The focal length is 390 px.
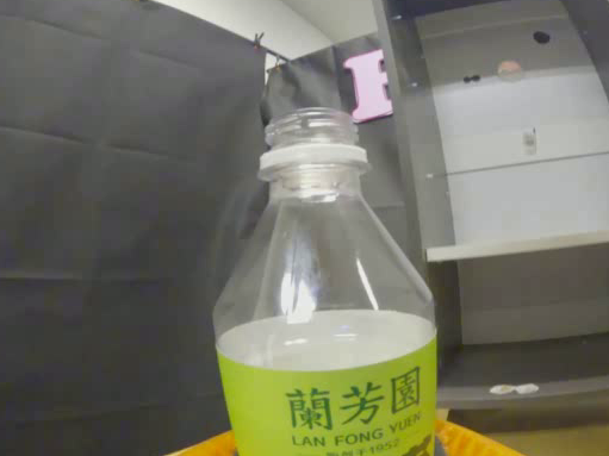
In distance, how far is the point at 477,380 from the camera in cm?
46.0

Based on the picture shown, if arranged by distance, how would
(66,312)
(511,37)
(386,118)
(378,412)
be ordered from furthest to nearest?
(386,118) → (66,312) → (511,37) → (378,412)

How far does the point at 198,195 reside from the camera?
1.153 metres

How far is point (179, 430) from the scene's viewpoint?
0.914 m

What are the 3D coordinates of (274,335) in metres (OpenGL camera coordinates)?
(-0.007, -0.028, -0.085)

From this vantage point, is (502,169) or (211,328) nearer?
(502,169)

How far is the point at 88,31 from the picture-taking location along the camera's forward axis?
0.913 metres

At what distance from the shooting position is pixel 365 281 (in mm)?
90

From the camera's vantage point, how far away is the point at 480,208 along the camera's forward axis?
693 millimetres

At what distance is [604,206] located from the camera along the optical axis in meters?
0.562

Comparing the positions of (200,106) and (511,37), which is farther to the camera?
(200,106)

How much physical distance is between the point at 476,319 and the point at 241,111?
1.142 metres

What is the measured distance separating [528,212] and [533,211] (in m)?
0.010

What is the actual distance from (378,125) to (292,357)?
1259 mm

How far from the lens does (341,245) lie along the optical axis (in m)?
0.095

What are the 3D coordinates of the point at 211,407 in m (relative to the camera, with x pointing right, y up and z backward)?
(-0.284, -0.607, -0.999)

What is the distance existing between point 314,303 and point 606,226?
739mm

